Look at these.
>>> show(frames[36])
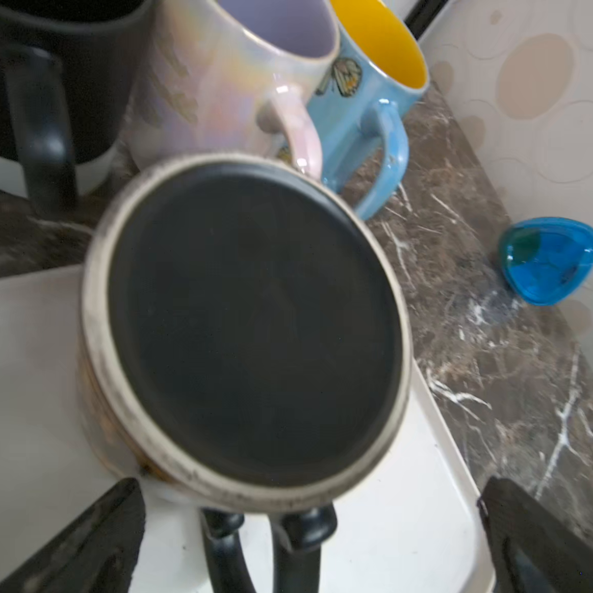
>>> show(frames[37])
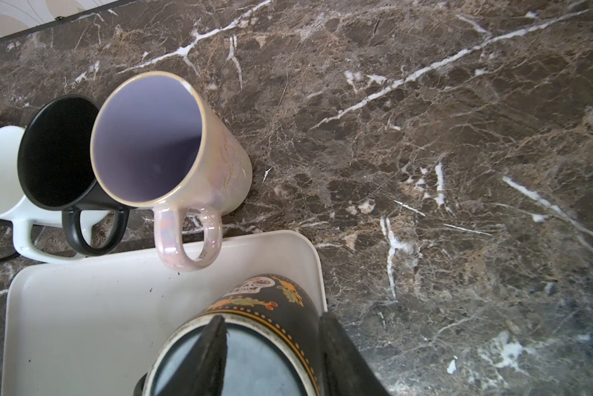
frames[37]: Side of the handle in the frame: left.
